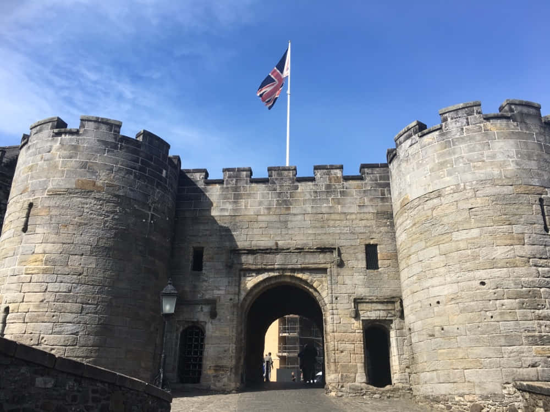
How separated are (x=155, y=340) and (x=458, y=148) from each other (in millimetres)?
8575

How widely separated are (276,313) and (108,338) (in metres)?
7.89

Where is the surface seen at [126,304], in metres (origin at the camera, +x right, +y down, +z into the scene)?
(-3.43, 2.27, 11.31)

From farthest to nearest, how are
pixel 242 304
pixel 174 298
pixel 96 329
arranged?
pixel 242 304 > pixel 96 329 > pixel 174 298

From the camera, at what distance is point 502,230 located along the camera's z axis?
10109 millimetres

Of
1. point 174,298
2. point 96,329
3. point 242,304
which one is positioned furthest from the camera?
point 242,304

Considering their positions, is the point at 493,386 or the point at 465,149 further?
the point at 465,149

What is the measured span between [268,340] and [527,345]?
2619cm

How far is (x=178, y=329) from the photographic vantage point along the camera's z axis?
13.0 metres

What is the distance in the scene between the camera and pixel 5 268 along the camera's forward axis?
11094 mm

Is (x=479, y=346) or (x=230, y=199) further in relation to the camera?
(x=230, y=199)

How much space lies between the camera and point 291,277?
13.3m

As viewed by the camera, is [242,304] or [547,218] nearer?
[547,218]

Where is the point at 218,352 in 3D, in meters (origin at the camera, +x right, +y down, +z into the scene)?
(-1.45, 3.78, 12.53)

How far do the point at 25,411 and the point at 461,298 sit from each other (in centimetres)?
817

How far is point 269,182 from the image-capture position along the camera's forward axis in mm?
14273

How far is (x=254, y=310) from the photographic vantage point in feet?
53.8

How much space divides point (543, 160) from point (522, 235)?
201 cm

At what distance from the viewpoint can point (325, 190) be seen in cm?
1402

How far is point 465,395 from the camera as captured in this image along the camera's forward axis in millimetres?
9477

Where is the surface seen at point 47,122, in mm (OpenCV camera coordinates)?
(-5793, -2122, 12438)

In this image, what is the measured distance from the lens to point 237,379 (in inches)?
489

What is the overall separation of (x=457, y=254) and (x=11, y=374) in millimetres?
8564
